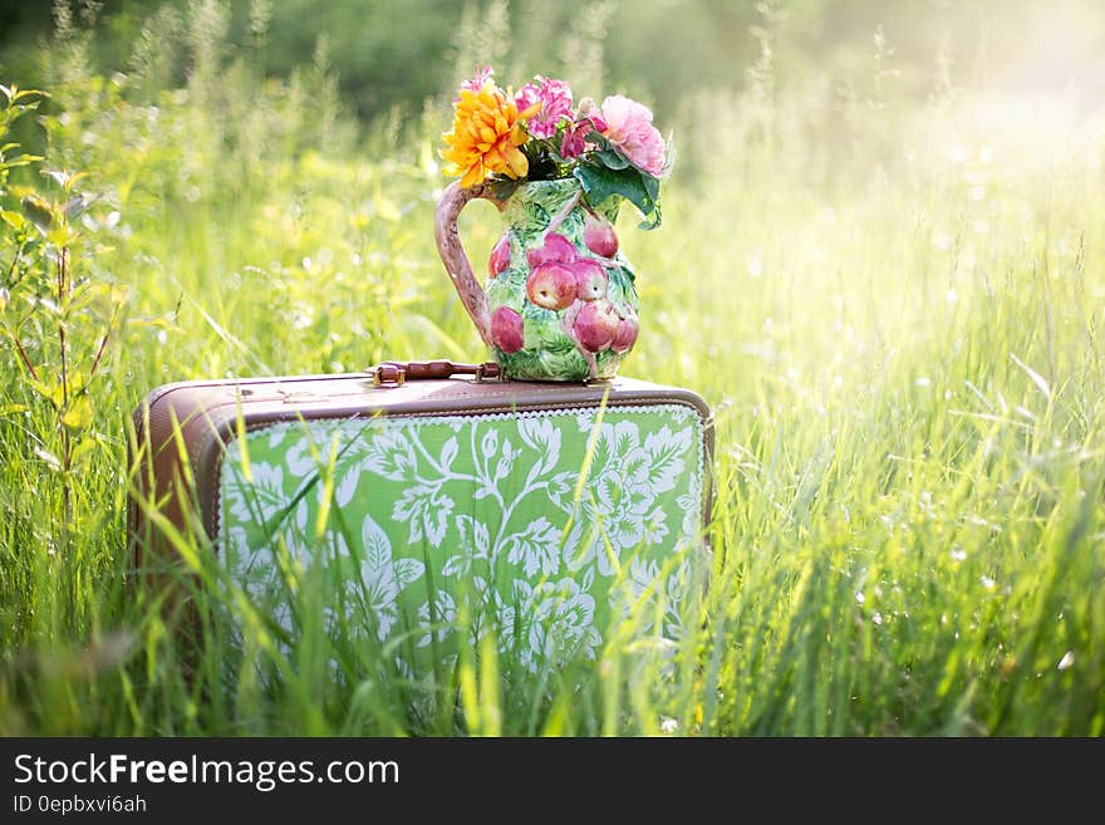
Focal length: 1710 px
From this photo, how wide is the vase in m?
The real-world width of the vase is close to 0.17 m.
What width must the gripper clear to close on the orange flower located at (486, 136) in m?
Measured across, the orange flower located at (486, 136) comes to 0.08 m.
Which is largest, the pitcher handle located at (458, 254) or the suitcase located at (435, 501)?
In the comparison of the pitcher handle located at (458, 254) and the suitcase located at (435, 501), the larger is the suitcase.
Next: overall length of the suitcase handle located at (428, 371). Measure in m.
Measured end to end, the suitcase handle located at (428, 371) is approximately 0.14 m.
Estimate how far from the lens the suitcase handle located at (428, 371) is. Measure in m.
The suitcase handle located at (428, 371) appears at a camera distance of 1.77 m.
